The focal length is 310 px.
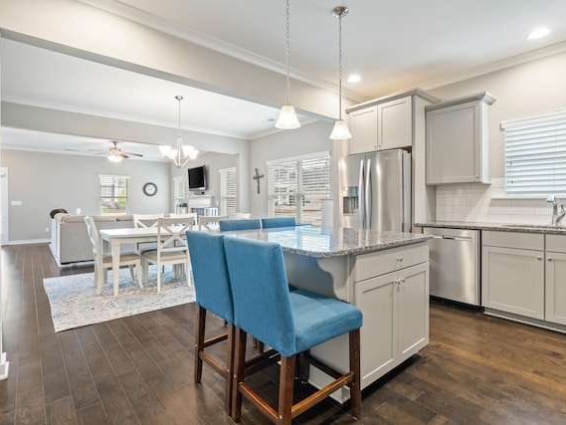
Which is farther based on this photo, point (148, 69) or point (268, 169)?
point (268, 169)

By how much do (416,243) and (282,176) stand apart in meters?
4.41

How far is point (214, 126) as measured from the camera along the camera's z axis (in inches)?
243

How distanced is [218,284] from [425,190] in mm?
2935

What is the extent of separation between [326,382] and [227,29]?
9.40 feet

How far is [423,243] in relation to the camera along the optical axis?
2.13 m

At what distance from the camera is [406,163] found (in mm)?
3484

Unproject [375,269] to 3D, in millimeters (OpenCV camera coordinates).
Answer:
(529, 324, 1741)

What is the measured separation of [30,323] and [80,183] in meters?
7.60

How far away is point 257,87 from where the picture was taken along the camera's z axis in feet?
10.6

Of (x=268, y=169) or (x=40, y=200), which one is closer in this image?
(x=268, y=169)

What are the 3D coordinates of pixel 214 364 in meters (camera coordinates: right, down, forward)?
(-0.40, 0.90, 1.80)

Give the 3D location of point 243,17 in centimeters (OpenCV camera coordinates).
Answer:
(-33, -163, 255)

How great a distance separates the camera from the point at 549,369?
6.73 feet

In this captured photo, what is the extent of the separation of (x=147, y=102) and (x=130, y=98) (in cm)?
25

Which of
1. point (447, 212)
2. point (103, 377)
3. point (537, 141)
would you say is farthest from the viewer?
point (447, 212)

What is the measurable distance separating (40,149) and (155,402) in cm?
952

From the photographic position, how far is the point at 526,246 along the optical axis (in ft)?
9.01

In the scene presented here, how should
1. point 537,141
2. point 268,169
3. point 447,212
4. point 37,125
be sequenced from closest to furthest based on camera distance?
point 537,141 → point 447,212 → point 37,125 → point 268,169

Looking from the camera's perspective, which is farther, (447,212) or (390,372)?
(447,212)

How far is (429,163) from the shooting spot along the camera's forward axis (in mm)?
3611

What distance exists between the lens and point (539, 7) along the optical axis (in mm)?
2424

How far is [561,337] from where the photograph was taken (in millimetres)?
2538
